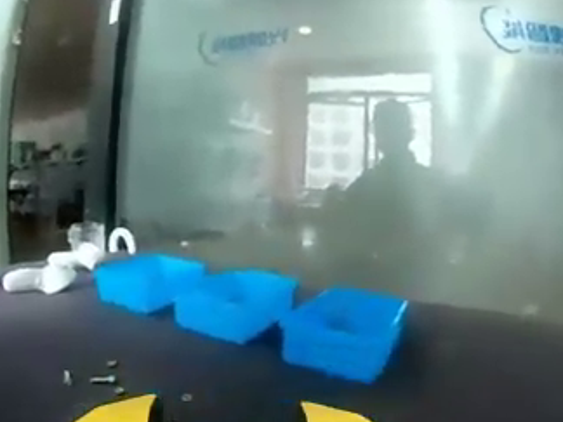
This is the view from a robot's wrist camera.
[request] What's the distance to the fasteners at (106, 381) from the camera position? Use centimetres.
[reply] 30.1cm.
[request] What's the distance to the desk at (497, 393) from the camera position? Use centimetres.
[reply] 31.6cm.
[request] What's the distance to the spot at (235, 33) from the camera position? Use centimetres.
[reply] 80.5cm.
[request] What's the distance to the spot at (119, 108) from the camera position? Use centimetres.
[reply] 97.3cm.
